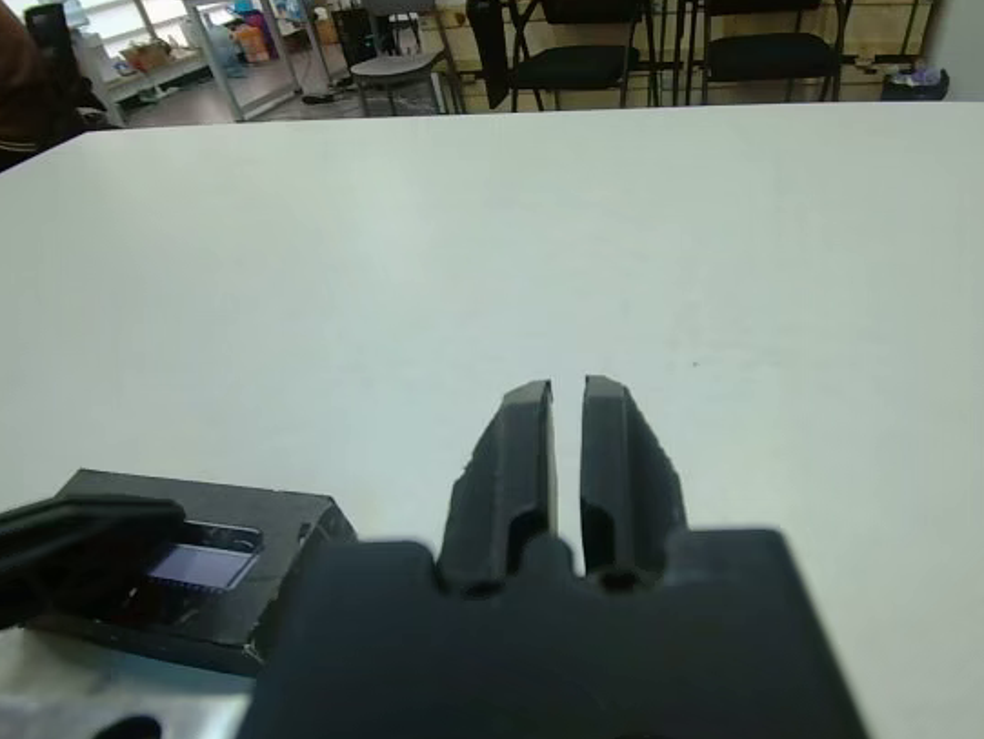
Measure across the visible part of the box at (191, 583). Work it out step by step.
Physical span ≈ 6.0 cm
Endpoints: (177, 660), (211, 485)
Span in the image = √((211 - 177)² + (660 - 485)²) = 178 px
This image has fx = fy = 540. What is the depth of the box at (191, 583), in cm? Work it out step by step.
Depth = focal length · physical span / span in the image = 540 · 6.0 / 178 = 18.2 cm
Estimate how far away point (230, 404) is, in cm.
27.4
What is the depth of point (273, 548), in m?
0.18
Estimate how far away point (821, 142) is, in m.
0.46
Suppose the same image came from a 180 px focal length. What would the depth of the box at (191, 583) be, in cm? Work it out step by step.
Depth = focal length · physical span / span in the image = 180 · 6.0 / 178 = 6.1 cm
